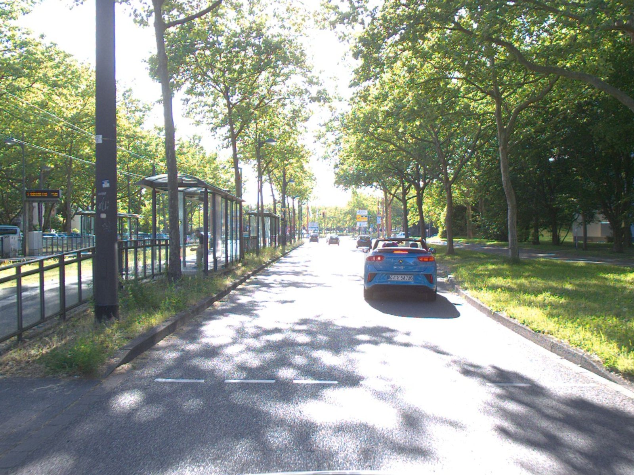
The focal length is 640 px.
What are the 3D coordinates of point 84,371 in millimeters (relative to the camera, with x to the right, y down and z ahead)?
(-2457, 1355, 6820)

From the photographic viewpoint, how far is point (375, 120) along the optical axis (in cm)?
3848

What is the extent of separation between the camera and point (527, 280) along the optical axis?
747 inches

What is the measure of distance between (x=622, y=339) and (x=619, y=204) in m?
33.0

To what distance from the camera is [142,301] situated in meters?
11.2

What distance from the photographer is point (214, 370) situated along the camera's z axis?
7197mm

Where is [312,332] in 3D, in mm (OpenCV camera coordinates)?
(-69, 1421, 10066)

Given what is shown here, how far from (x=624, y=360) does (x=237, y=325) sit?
5858 mm

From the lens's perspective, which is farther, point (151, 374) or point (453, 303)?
point (453, 303)

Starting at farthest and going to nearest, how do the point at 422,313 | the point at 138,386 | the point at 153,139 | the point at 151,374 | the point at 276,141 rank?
the point at 153,139
the point at 276,141
the point at 422,313
the point at 151,374
the point at 138,386

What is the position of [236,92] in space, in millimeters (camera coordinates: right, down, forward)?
(-3928, -6770, 31397)

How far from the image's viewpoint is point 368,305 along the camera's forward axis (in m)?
14.1

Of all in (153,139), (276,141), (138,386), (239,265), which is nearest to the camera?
(138,386)

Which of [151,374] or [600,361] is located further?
[600,361]

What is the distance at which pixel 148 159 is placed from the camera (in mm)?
52362

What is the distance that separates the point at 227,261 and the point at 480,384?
15.7 m

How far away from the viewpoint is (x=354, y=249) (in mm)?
65361

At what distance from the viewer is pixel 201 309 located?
12215 millimetres

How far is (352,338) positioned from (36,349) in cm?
427

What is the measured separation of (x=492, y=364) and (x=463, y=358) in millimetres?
419

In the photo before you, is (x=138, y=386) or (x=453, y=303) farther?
(x=453, y=303)

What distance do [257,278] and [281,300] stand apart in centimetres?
643

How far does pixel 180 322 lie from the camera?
406 inches
